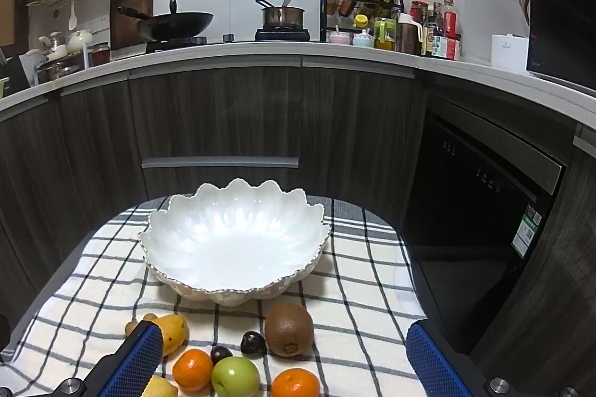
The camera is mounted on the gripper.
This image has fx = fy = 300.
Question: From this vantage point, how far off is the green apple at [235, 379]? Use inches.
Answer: Estimated at 10.0 inches.

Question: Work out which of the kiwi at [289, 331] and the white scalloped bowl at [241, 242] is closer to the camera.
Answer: The kiwi is closer to the camera.

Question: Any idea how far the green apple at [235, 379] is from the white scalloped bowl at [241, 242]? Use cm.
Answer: They're about 27.1 centimeters apart.

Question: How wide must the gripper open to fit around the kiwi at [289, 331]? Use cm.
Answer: Looks like 5.3 centimeters.

